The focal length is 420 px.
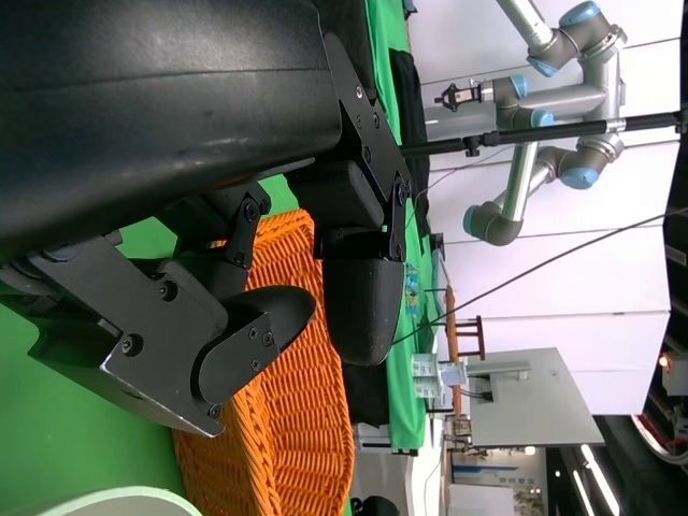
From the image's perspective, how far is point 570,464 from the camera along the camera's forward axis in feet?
15.928

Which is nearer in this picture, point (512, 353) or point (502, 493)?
point (512, 353)

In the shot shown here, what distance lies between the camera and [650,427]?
4483mm

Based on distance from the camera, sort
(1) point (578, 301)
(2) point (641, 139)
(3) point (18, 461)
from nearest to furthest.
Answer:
1. (3) point (18, 461)
2. (2) point (641, 139)
3. (1) point (578, 301)

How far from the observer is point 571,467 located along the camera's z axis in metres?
4.850

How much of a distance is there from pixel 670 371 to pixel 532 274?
3.033 m

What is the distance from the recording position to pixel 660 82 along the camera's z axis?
163.3cm

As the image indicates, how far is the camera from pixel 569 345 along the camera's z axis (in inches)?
79.94

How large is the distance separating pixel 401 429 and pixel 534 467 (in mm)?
4848

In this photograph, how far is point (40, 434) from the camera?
0.226m

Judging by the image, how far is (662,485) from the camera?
4.285 m

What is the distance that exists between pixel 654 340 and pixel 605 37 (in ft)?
4.442

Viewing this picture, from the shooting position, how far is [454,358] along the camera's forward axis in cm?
102.6

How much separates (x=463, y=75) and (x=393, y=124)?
1.053 metres

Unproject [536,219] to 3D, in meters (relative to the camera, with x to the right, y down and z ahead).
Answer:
(0.860, -0.181, 1.950)

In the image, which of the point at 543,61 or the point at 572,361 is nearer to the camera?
the point at 543,61

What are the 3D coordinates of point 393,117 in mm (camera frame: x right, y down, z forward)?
(94, -310, 927)

